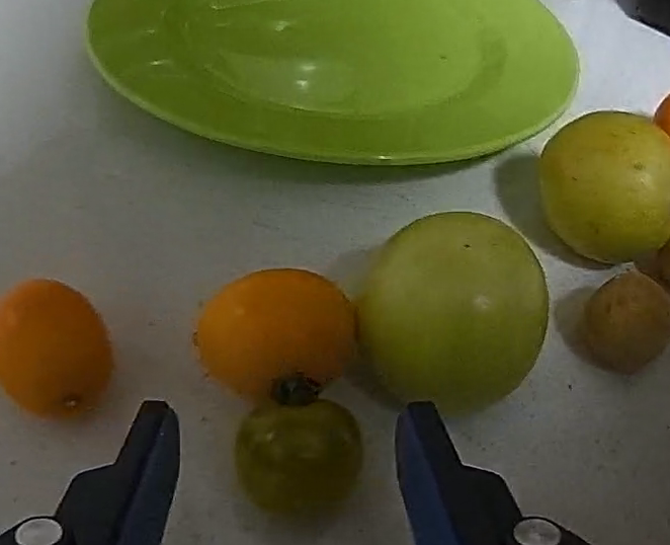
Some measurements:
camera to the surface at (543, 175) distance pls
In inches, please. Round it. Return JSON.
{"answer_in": 7}

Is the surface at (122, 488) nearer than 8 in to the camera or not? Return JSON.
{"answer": true}

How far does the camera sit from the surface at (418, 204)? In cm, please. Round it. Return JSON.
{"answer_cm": 21}

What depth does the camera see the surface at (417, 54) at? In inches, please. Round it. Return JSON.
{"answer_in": 10}

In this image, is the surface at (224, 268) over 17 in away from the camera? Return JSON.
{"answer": false}

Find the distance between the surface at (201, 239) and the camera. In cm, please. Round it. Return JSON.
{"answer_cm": 19}

